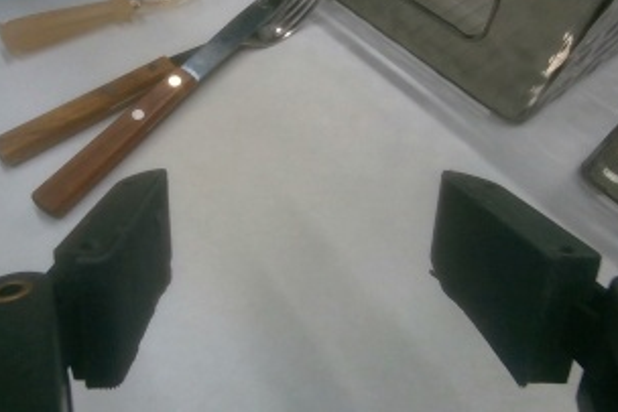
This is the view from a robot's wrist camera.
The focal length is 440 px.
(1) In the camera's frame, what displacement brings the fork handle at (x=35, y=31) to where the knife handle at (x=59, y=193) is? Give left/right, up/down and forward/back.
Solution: Right 0.046 m, down 0.094 m, back 0.067 m.
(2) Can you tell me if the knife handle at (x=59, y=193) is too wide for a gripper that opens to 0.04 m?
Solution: No.
